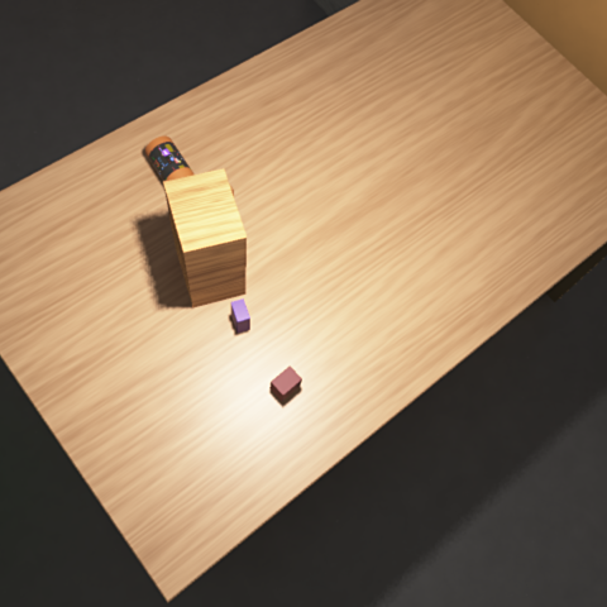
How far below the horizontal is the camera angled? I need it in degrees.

67

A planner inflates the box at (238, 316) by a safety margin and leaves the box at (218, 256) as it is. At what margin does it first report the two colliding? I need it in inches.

1

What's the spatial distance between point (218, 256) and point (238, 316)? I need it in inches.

5

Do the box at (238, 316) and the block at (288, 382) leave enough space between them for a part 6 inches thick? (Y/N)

N

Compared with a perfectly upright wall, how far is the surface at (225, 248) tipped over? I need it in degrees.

1

